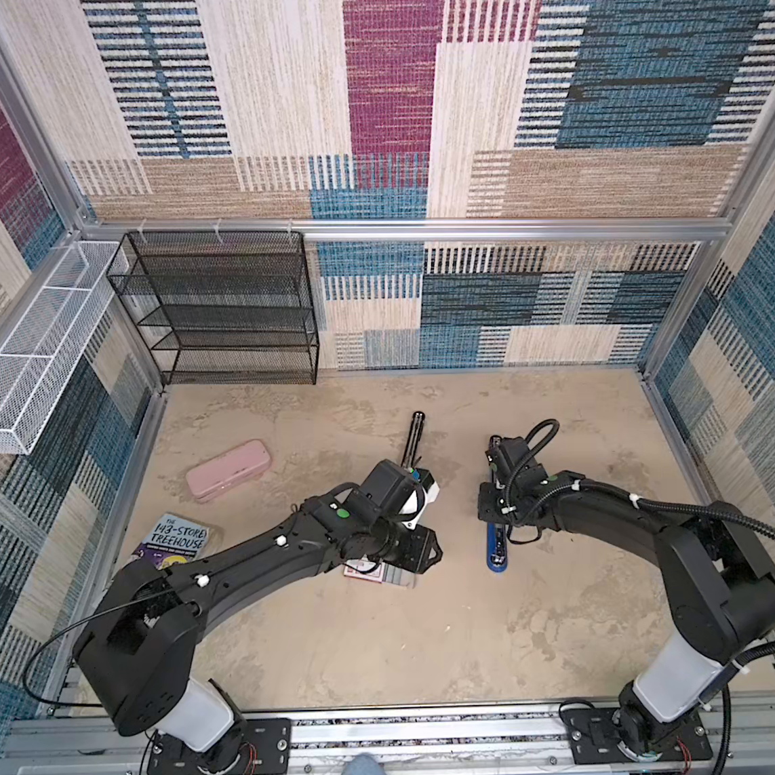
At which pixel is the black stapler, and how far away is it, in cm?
(418, 419), 111.9 cm
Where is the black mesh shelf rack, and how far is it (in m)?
(211, 307), 1.125 m
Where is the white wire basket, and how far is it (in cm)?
(7, 405), 71.8 cm
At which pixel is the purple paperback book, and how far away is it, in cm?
(173, 540), 93.5 cm
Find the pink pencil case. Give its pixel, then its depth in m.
(206, 479), 1.018 m
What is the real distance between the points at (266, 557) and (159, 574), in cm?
10.3
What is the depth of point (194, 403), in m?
1.20
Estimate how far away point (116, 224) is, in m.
0.95
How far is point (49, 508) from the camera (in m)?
0.86
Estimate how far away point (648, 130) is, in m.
0.87
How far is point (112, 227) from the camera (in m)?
0.95
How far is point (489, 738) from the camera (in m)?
0.77
